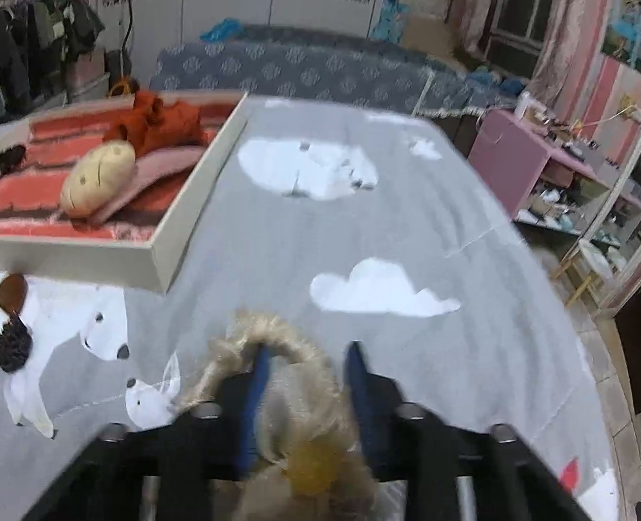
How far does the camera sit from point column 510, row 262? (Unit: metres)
It's about 0.191 m away.
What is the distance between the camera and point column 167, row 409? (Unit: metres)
0.104 m from the camera.
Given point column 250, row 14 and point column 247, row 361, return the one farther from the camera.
Point column 250, row 14 is further.
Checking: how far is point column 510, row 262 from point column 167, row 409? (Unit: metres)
Approximately 0.221 m.
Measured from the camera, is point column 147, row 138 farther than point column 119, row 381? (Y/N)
Y
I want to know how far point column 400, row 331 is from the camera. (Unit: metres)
Somewhere near 0.147 m.
